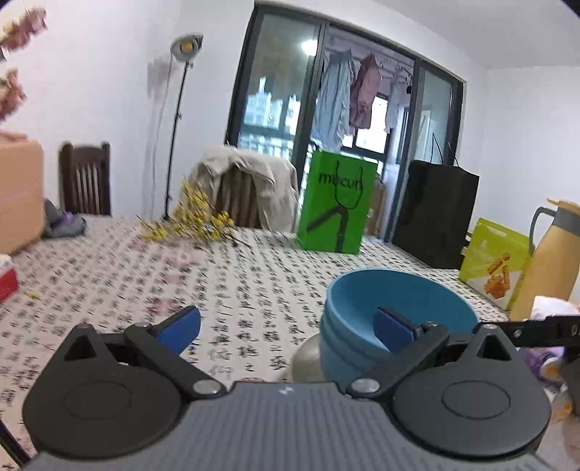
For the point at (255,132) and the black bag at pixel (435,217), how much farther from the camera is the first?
1.45 metres

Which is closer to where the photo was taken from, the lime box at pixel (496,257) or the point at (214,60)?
the lime box at pixel (496,257)

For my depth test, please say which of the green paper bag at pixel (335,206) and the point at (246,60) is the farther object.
the point at (246,60)

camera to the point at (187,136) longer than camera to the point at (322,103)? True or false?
false

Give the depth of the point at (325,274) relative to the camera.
0.63 metres

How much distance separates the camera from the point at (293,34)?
1.95 metres

